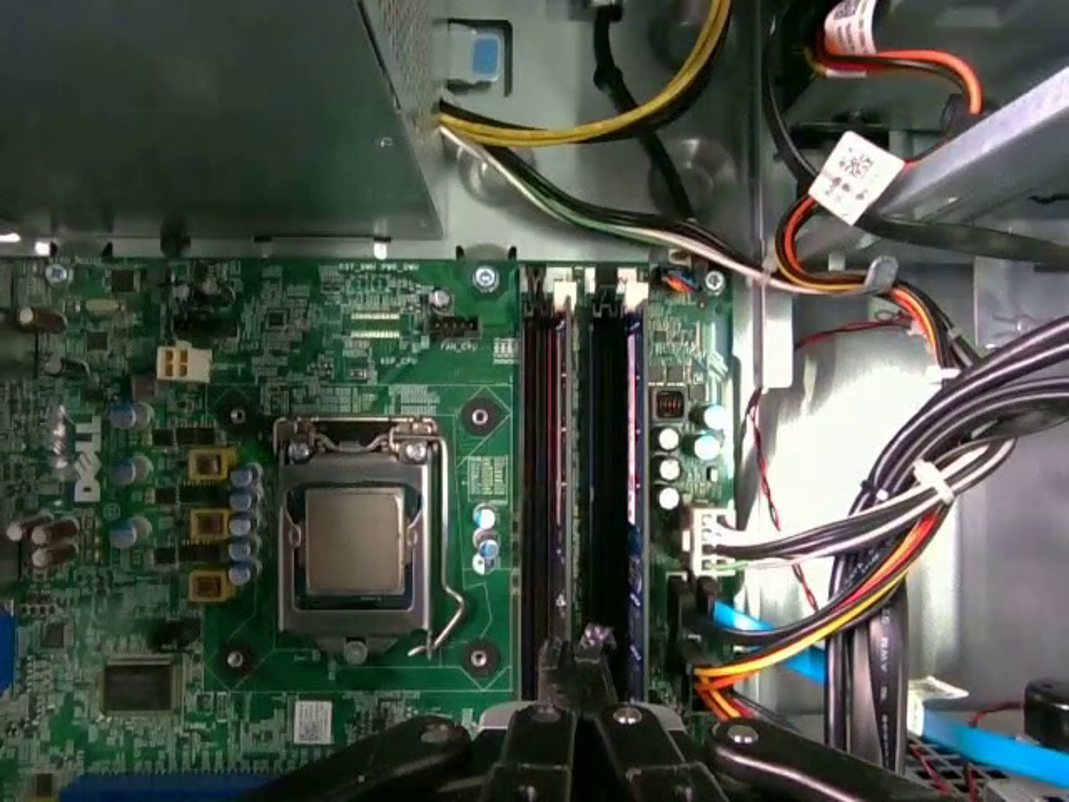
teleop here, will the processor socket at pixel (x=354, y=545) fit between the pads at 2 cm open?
no
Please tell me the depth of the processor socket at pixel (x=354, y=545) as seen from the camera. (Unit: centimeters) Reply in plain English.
Seen from the camera, the processor socket at pixel (x=354, y=545) lies at a depth of 20 cm.
